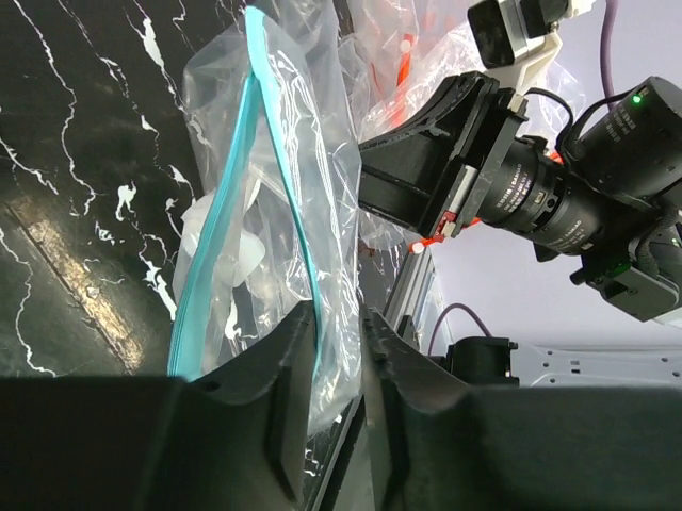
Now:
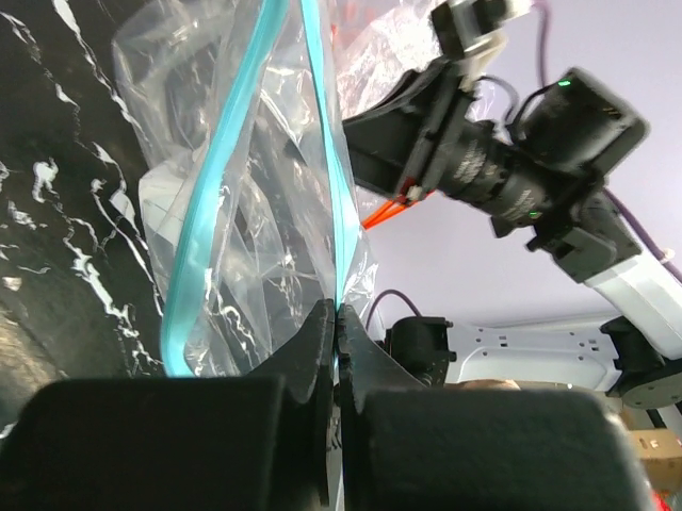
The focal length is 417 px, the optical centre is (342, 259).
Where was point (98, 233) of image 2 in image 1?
[168, 247]
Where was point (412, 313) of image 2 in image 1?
[479, 331]
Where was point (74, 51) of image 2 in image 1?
[158, 83]
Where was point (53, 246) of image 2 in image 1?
[129, 259]
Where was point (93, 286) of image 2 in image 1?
[160, 296]
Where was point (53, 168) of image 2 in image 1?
[133, 190]
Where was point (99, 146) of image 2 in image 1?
[174, 168]
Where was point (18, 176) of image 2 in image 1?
[104, 198]
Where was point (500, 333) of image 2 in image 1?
[572, 357]
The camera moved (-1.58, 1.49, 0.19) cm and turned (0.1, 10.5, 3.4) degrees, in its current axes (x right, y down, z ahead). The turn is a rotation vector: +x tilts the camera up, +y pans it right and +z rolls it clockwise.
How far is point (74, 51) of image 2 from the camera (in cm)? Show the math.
Same point in image 1: (158, 83)
Lens distortion: small
Without the rotation = (158, 83) rotated by (-0.1, -10.5, -3.4) degrees = (46, 79)
Shift in x = 46 - 74 = -28 px
Pixels from centre = 46 - 342 = -296 px
Depth = (focal length * move right - pixels from centre * move ahead) / shift = (417 * (-1.58) - (-296) * 0.19) / (-28) = (-658.86 - (-56.24)) / (-28) = -602.62 / (-28) = 21.5 cm
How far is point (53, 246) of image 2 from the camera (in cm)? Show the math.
Same point in image 1: (129, 259)
Lens distortion: small
Without the rotation = (129, 259) rotated by (-0.1, -10.5, -3.4) degrees = (22, 276)
Shift in x = 22 - 53 = -31 px
Pixels from centre = 22 - 342 = -320 px
Depth = (focal length * move right - pixels from centre * move ahead) / shift = (417 * (-1.58) - (-320) * 0.19) / (-31) = (-658.86 - (-60.8)) / (-31) = -598.06 / (-31) = 19.3 cm
